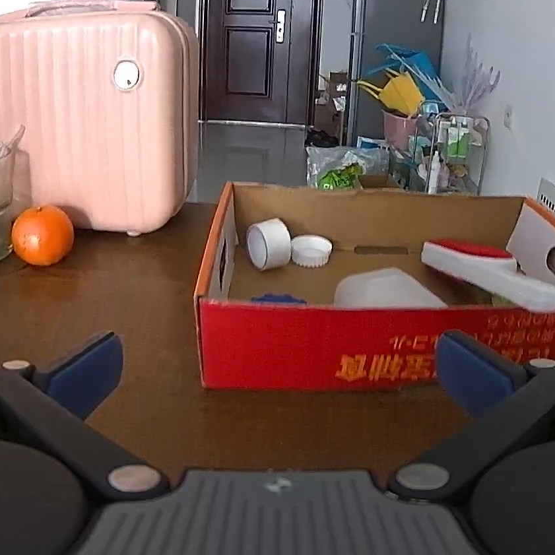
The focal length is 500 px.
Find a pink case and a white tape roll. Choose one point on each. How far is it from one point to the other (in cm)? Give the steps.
Pink case: at (109, 144), depth ≈ 47.0 cm
White tape roll: at (270, 236), depth ≈ 44.8 cm
Offset across the image ≈ 18.5 cm
Depth offset = 47.0 − 44.8 = 2.2 cm
Total distance = √(offset across the image² + depth offset²) = √(18.5² + 2.2²) = 18.6 cm
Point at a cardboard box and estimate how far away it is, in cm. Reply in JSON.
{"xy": [251, 346], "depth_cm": 29.1}
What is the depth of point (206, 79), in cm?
468.7
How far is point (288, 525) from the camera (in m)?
0.050
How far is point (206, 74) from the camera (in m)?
4.666
